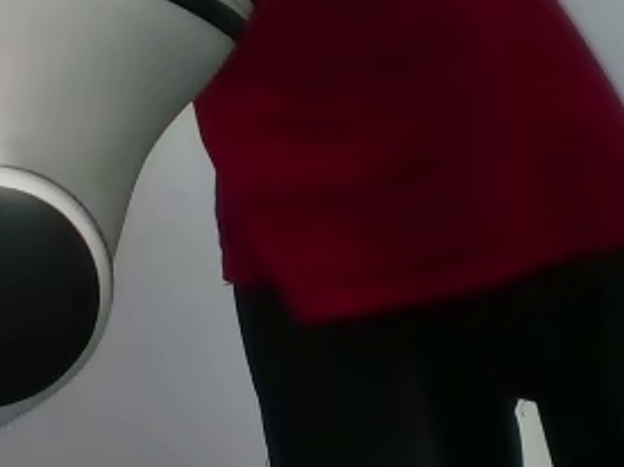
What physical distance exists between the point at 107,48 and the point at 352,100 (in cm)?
47.5

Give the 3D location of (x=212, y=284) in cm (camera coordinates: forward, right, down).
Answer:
(134.3, -9.7, 4.9)

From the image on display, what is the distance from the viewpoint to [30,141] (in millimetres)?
409

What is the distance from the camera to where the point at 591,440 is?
37.83 inches

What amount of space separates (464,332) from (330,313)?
4.17 inches

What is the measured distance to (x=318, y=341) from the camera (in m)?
0.975

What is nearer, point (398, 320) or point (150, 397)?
point (398, 320)

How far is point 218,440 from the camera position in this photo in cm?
134.7

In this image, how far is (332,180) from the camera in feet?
2.957

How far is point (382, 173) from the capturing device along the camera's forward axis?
0.888 m

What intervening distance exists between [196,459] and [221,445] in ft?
0.103

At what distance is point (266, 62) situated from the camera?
88.1 centimetres

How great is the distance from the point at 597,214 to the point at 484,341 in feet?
0.504

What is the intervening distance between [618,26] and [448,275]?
23.61 inches

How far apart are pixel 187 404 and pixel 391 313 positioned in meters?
0.418

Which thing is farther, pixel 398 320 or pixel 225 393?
pixel 225 393

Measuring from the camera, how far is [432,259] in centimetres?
90.7

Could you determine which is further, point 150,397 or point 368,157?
point 150,397

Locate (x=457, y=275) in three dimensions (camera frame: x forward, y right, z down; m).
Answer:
(0.907, 0.096, 0.028)

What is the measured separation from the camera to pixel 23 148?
16.09 inches

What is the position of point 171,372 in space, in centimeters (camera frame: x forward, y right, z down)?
(131.1, -13.2, 13.2)
